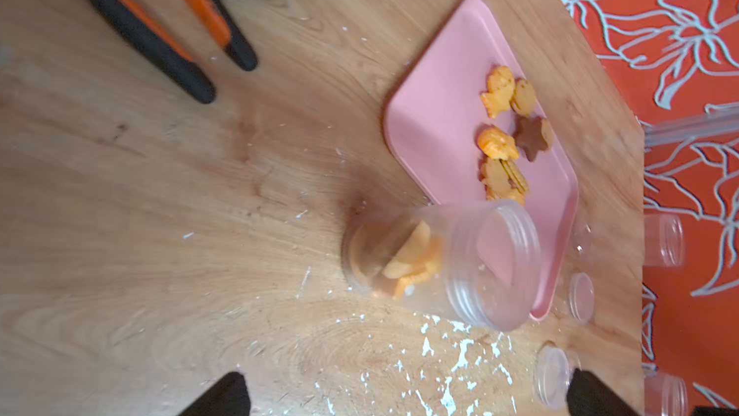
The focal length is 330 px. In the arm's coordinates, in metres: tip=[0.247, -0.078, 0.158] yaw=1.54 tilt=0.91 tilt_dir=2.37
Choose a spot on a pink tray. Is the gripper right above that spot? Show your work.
Pink tray: pixel (436, 116)
Spot straight below the gripper: (250, 319)
Error right in the picture ≈ 0.158 m
Error up in the picture ≈ 0.160 m
Picture right, in the arm's axes = (cos(yaw), sin(yaw)) = (cos(1.54), sin(1.54)) = (0.031, 1.000)
Picture up, in the arm's axes = (-sin(yaw), cos(yaw)) = (-1.000, 0.031)
Move = error right × picture right + error up × picture up = 0.158 × (0.031, 1.000) + 0.160 × (-1.000, 0.031) = (-0.155, 0.163) m
Goal = tip + move = (0.247, -0.078) + (-0.155, 0.163) = (0.092, 0.085) m
Distance to move = √((-0.155)² + 0.163²) = 0.225 m
Lined up (within 0.02 m)? 0.225 ≥ 0.02, so no
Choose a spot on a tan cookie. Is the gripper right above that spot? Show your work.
Tan cookie: pixel (525, 97)
Spot straight below the gripper: (250, 319)
Error right in the picture ≈ 0.299 m
Error up in the picture ≈ 0.213 m
Picture right, in the arm's axes = (cos(yaw), sin(yaw)) = (cos(1.54), sin(1.54)) = (0.031, 1.000)
Picture up, in the arm's axes = (-sin(yaw), cos(yaw)) = (-1.000, 0.031)
Move = error right × picture right + error up × picture up = 0.299 × (0.031, 1.000) + 0.213 × (-1.000, 0.031) = (-0.204, 0.306) m
Goal = tip + move = (0.247, -0.078) + (-0.204, 0.306) = (0.043, 0.228) m
Distance to move = √((-0.204)² + 0.306²) = 0.368 m
Lined up (within 0.02 m)? 0.368 ≥ 0.02, so no
